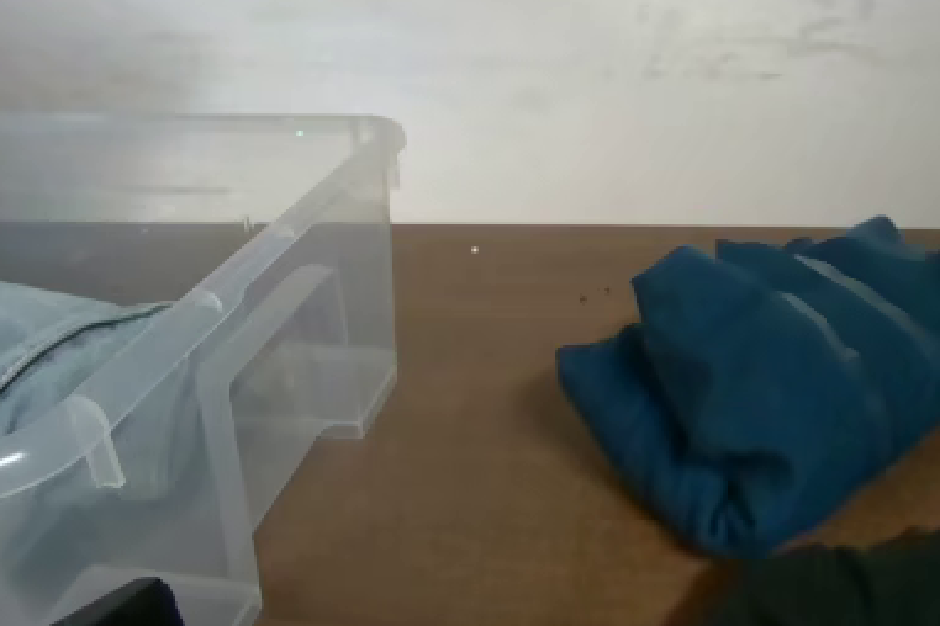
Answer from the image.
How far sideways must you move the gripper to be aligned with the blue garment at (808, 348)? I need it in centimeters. Something like 9.2 centimeters right.
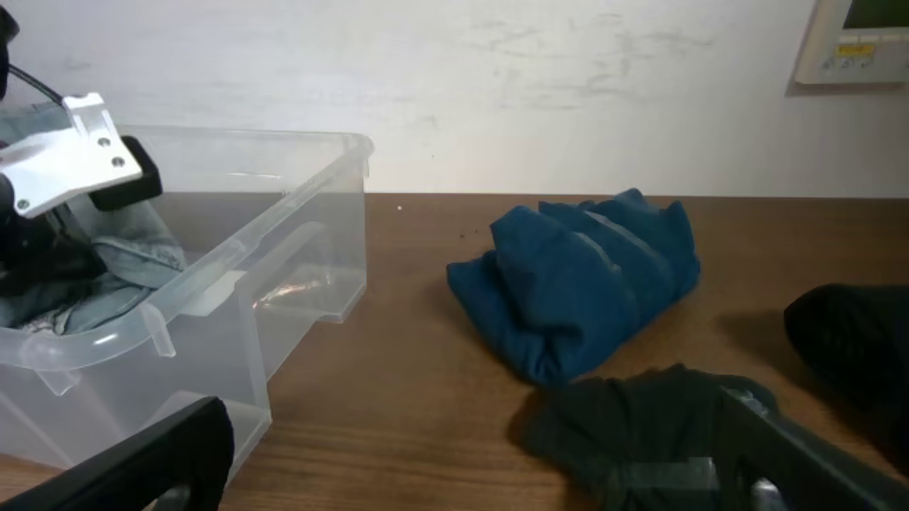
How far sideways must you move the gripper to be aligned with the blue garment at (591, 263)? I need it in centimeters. Something like 9.2 centimeters right.
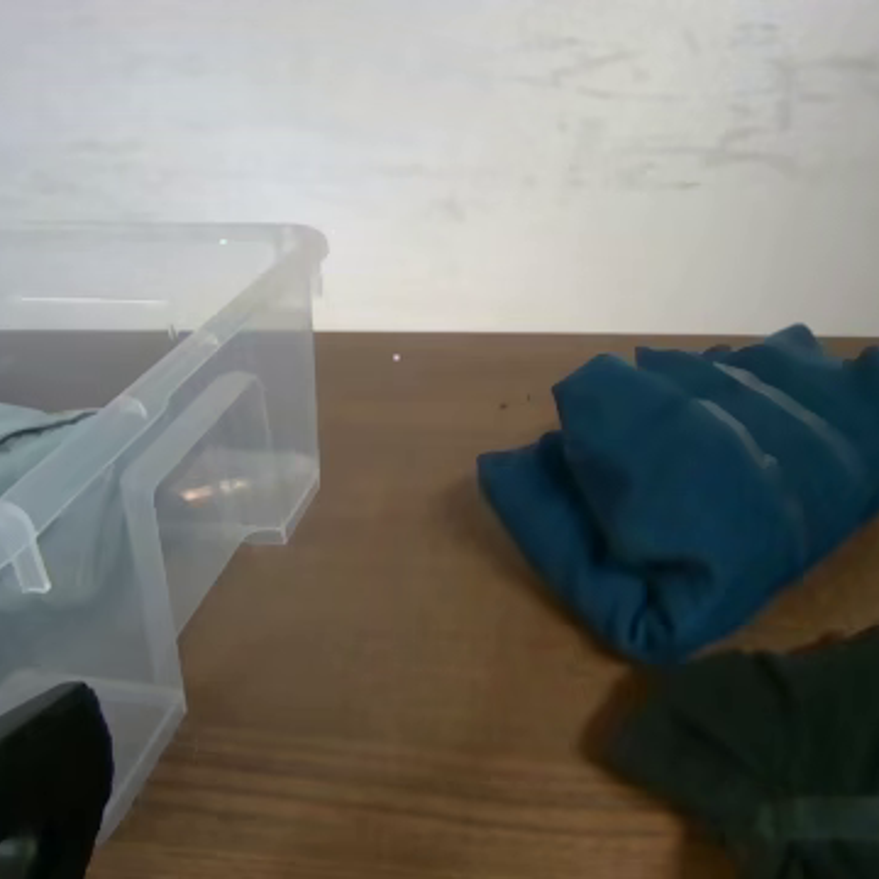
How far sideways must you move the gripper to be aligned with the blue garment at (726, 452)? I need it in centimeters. Something like 9.2 centimeters right.
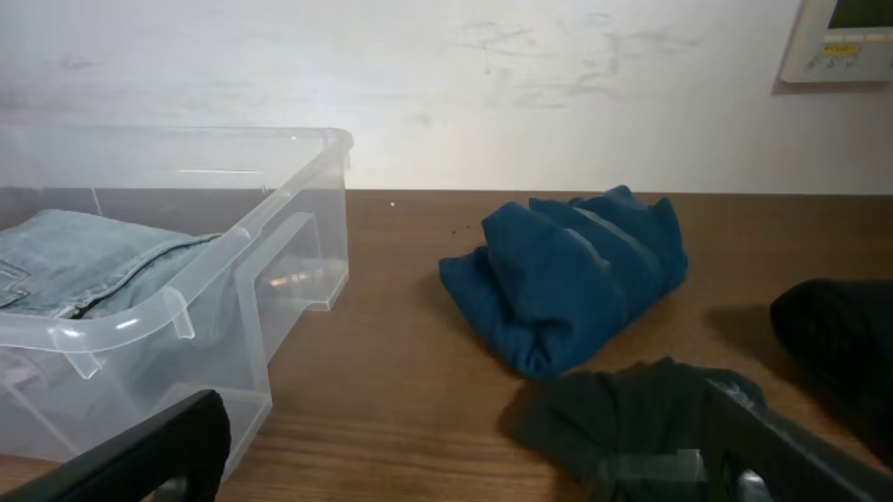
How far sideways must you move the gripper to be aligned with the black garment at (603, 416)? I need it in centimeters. Something like 9.1 centimeters right.
